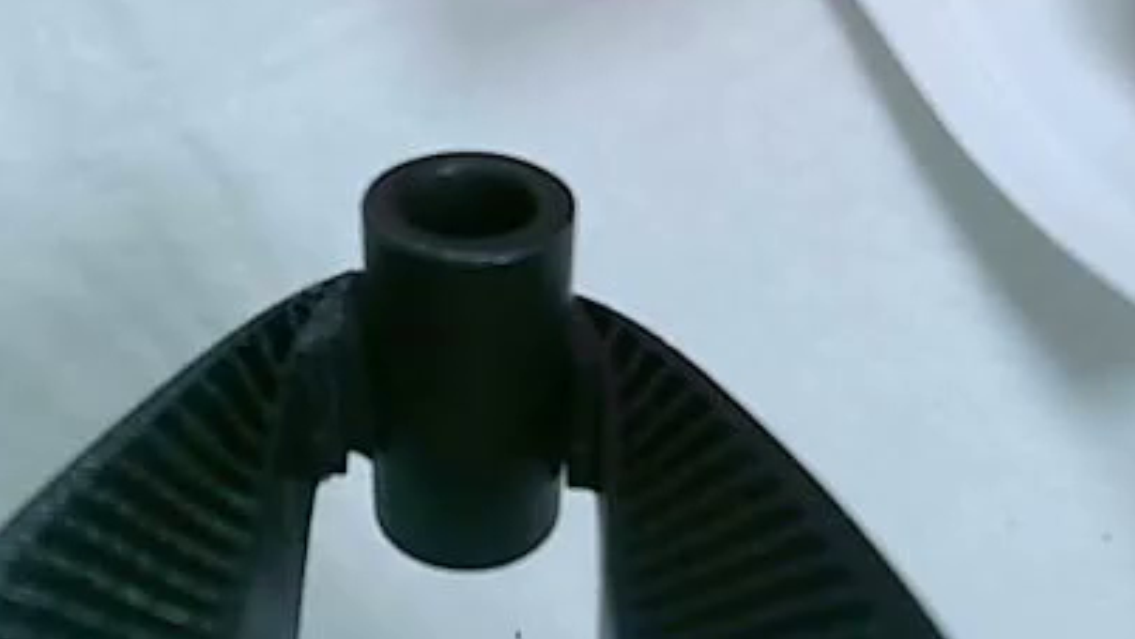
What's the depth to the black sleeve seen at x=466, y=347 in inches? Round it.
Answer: 5 in.
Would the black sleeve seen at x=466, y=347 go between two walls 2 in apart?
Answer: Yes.
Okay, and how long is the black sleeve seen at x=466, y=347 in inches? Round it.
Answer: 2 in.
